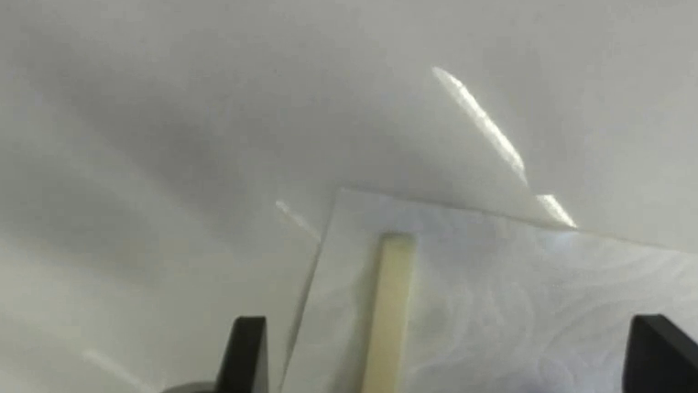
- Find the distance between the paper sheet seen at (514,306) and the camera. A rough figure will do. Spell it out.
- One hundred ninety-nine millimetres.
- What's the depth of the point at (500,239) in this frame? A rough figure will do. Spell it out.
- One hundred eighty-five millimetres.
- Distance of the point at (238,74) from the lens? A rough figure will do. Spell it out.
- One hundred fifty-six millimetres.
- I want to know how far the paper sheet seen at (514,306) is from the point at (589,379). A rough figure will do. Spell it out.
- Forty-five millimetres.
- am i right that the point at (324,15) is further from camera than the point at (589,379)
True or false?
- False.
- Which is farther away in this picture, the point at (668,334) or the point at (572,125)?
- The point at (572,125).
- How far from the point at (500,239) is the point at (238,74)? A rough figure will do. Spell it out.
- Eighty-three millimetres.
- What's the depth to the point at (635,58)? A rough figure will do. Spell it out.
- One hundred fifty-nine millimetres.
